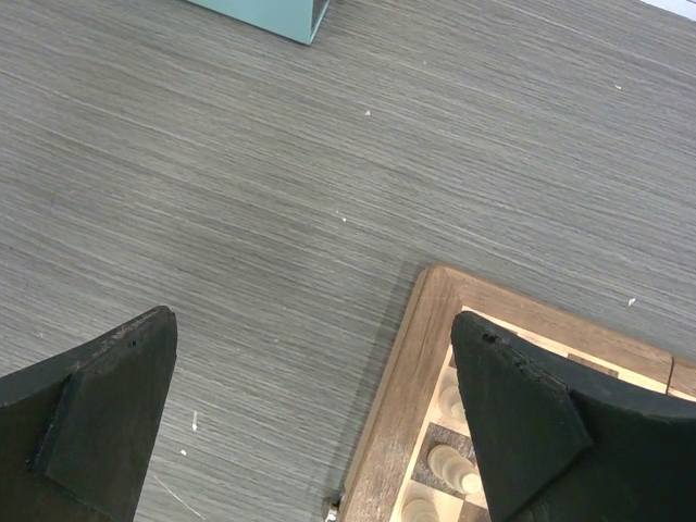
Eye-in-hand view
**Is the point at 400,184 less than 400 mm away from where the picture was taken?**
Yes

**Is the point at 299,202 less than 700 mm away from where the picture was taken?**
Yes

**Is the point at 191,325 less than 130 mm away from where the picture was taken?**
No

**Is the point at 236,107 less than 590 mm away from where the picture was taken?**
Yes

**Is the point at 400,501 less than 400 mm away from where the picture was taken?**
Yes

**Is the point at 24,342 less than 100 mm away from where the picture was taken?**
No

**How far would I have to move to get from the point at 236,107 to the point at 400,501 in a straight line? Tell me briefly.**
approx 245 mm

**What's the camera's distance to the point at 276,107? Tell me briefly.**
Around 294 mm.

